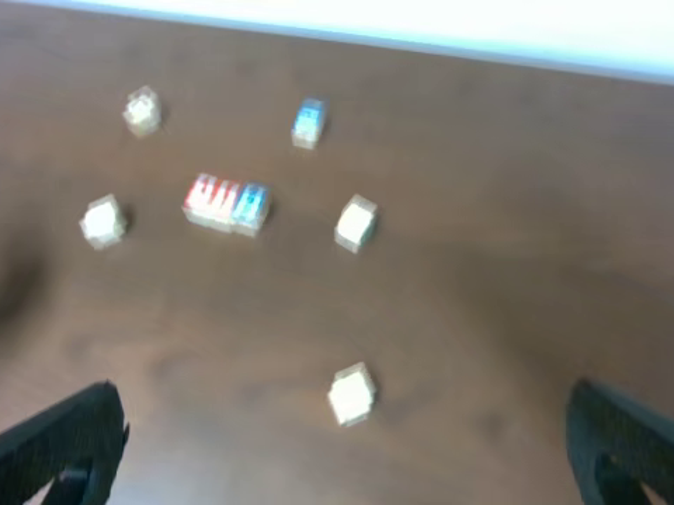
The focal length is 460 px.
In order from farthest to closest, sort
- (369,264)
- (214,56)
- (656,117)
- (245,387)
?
(214,56) > (656,117) > (369,264) > (245,387)

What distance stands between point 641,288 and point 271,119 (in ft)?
1.64

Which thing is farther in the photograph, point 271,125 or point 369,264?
point 271,125

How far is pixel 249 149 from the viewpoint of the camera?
613 mm

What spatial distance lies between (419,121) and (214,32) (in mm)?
383

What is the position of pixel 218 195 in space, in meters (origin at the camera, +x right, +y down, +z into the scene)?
(-0.139, -0.067, 0.536)

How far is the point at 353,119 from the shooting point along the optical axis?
635 millimetres

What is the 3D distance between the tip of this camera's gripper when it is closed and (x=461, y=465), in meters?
0.37

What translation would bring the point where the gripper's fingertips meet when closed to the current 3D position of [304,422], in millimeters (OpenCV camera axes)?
(-31, 128, 338)

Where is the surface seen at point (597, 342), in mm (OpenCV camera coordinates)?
(266, 92, 463)

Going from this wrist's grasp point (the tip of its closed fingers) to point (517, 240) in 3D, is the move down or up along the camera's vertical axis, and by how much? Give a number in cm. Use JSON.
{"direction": "up", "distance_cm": 4.8}

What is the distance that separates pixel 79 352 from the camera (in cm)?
47.5

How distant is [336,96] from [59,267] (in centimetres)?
42.5

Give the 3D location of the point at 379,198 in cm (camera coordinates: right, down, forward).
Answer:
(5.3, -6.7, 56.4)

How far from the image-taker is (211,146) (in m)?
0.62

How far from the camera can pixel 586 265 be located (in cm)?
50.8

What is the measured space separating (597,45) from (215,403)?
69.9 centimetres

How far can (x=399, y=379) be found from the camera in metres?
0.45

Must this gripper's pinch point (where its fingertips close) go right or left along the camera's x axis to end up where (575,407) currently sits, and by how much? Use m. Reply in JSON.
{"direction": "right", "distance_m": 0.047}

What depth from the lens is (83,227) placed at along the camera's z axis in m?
0.55

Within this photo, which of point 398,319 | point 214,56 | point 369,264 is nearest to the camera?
point 398,319

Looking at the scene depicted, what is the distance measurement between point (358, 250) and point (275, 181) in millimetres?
147

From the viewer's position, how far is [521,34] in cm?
66.5

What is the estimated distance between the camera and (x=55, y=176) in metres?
0.60

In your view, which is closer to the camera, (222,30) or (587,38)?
(587,38)

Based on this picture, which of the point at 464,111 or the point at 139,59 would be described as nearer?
the point at 464,111

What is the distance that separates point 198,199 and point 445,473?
0.39 meters
